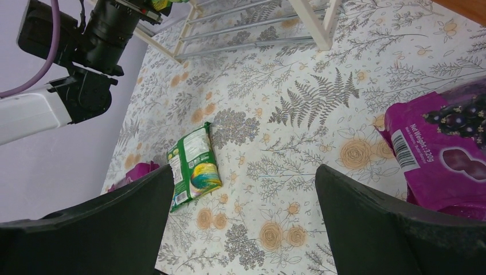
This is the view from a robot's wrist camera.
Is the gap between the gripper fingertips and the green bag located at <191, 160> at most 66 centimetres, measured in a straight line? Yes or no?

Yes.

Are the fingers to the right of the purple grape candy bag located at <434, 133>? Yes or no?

No.

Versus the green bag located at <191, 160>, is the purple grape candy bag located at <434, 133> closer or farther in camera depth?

Closer.

